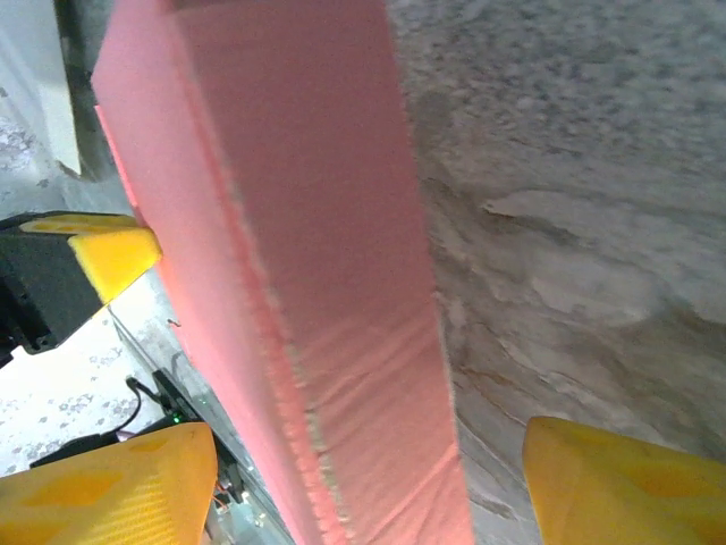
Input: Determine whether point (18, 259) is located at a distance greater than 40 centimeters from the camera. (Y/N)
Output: N.
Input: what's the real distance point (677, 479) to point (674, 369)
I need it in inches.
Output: 0.9 inches.
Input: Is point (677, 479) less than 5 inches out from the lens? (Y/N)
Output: Y.
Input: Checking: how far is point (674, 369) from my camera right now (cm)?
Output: 8.3 centimeters.
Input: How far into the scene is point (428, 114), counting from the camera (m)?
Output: 0.102 meters.
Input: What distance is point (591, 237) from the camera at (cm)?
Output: 8.5 centimeters.
